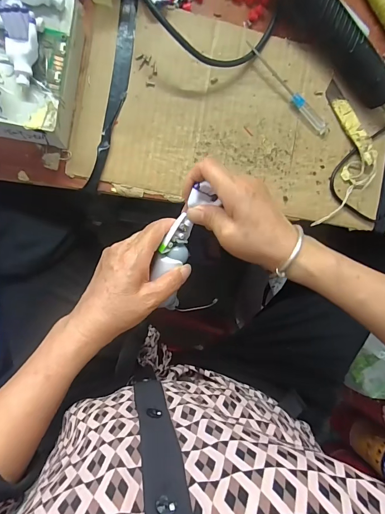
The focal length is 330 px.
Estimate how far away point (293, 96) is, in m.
0.352
